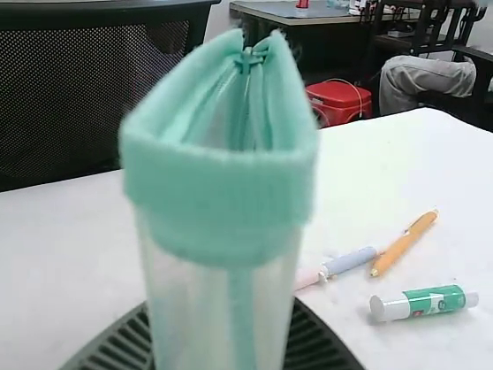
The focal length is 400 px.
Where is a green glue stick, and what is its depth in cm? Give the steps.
Position in the image: (422, 304)
Opposite edges: (422, 289), (426, 315)
Size in pixels = sqrt((426 - 422)**2 + (315 - 289)**2) = 26 px
True size ~ 2.0 cm
Distance from the camera = focal length * true size / size in pixels = 400 * 2.0 / 26 = 30.8 cm
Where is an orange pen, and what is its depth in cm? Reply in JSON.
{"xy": [405, 243], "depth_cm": 37.8}
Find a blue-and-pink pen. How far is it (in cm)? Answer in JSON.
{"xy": [338, 266], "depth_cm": 34.9}
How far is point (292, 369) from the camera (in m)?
0.121
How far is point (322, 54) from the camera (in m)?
2.094
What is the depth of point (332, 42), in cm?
207.0
